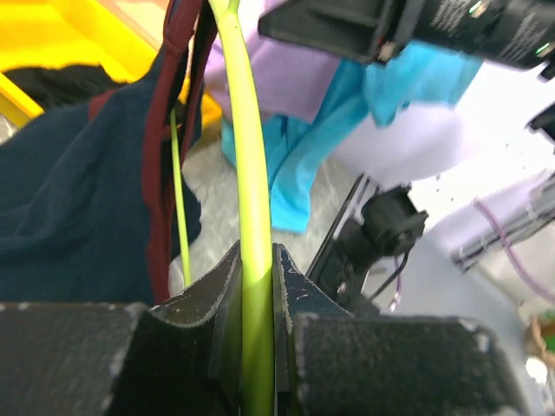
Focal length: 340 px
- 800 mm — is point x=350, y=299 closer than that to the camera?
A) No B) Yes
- B
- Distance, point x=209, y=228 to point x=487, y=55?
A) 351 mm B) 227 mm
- A
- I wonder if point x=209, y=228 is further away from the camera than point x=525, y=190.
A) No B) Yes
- A
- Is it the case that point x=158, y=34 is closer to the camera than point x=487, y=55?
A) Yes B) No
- B
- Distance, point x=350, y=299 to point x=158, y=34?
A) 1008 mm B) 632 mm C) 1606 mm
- B
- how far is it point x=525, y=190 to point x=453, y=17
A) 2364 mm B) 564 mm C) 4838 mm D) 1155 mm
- B
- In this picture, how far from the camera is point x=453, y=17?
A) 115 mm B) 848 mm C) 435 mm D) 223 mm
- D
